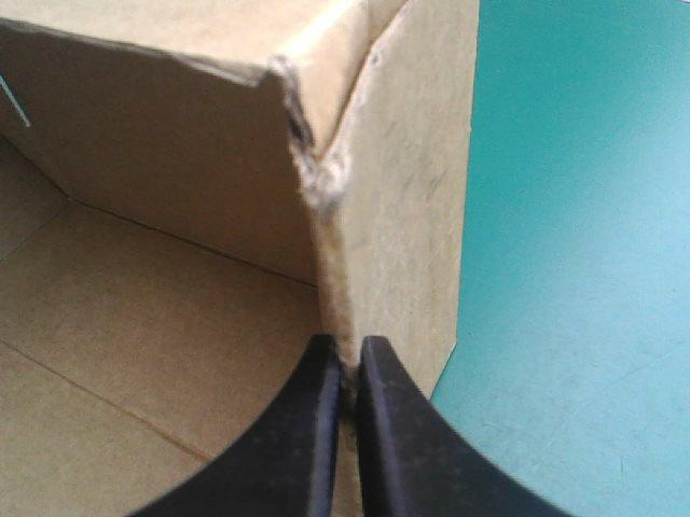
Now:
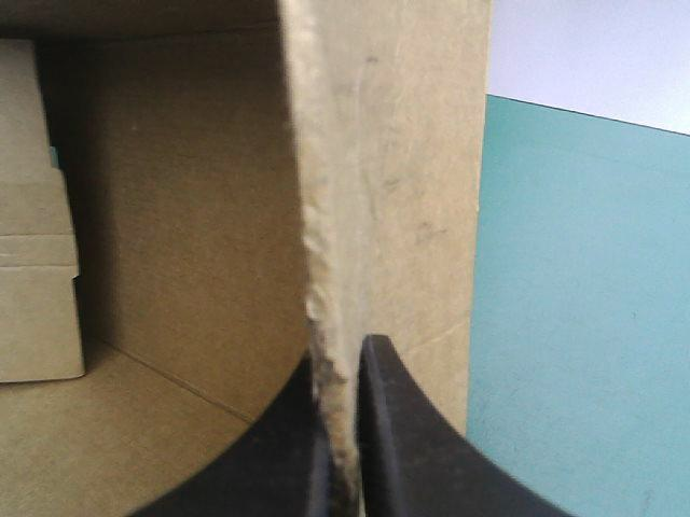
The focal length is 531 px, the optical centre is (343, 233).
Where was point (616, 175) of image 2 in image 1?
out of view
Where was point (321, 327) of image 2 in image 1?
moved
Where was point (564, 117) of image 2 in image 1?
out of view
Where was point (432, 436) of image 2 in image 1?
on the gripper
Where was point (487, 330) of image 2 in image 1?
[575, 258]
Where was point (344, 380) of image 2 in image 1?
moved
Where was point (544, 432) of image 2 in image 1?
[658, 441]
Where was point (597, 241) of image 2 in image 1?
out of view
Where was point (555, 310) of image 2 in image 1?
out of view
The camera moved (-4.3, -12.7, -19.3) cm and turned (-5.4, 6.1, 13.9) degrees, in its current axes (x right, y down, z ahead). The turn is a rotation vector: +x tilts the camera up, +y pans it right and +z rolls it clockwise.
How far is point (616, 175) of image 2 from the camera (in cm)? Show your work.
Same point in image 1: out of view, so can't triangulate
Depth ≈ 54.4 cm
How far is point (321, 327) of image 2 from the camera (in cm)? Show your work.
Same point in image 1: it moved, so can't triangulate
Depth ≈ 9.0 cm
